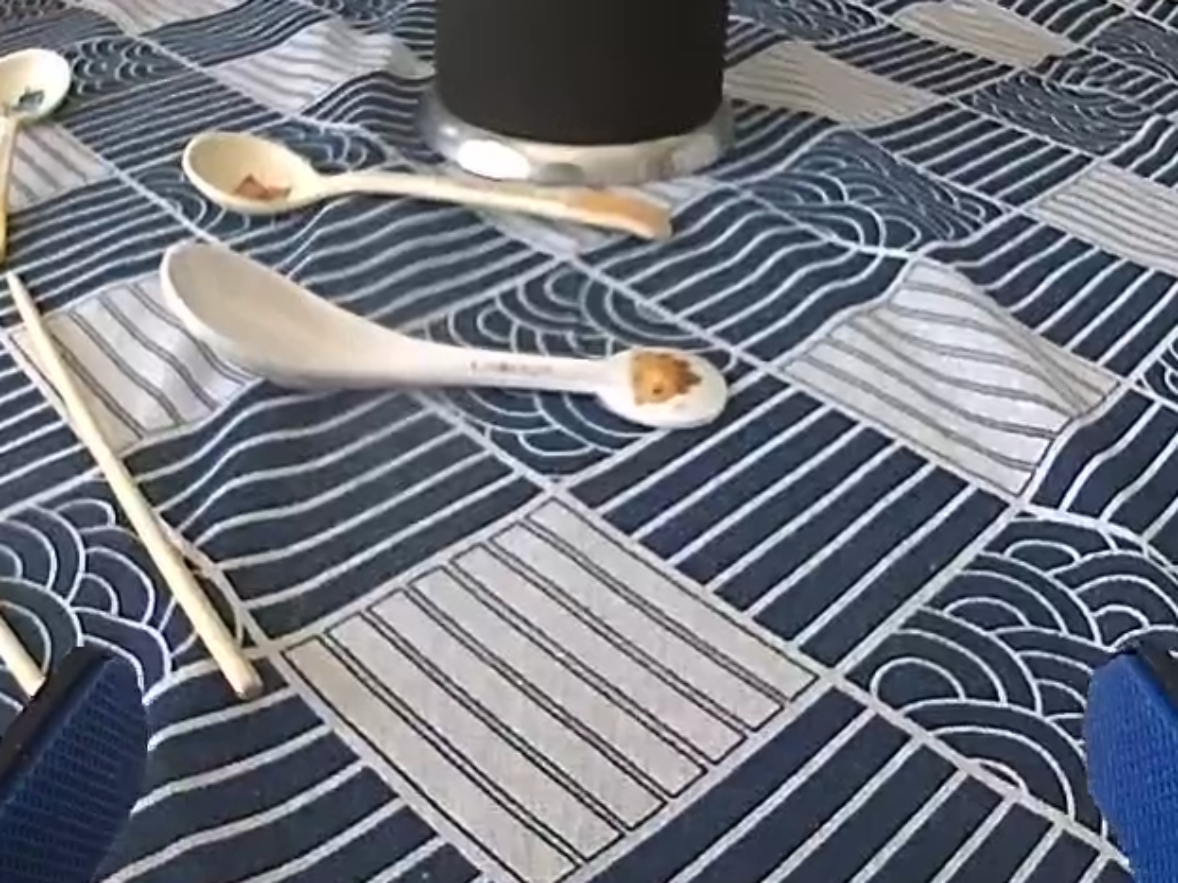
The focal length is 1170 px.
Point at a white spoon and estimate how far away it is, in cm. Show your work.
Pixel: (229, 297)
Opposite edges: (167, 295), (712, 421)
Span in the image = sqrt((712 - 167)^2 + (421 - 295)^2) = 559 px
True span: about 13.3 cm
Distance = focal length * true span / span in the image = 1170 * 13.3 / 559 = 27.8 cm
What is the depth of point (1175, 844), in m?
0.087
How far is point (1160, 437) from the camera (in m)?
0.279
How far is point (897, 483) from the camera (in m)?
0.262
